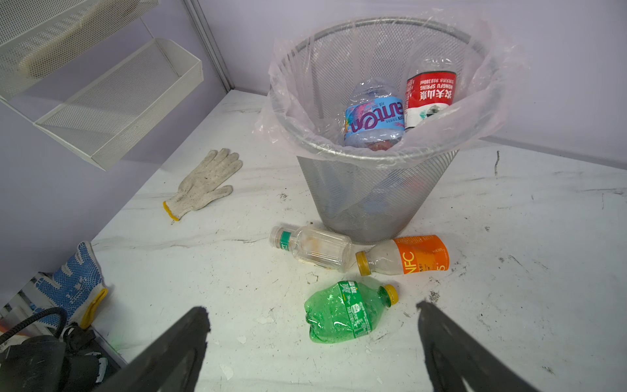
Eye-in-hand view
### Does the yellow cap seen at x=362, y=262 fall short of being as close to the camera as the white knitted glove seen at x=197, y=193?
no

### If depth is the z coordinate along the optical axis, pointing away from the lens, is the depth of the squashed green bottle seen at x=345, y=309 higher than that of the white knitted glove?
no

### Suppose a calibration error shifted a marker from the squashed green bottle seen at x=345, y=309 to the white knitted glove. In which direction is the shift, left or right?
left

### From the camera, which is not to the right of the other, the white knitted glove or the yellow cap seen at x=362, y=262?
the white knitted glove

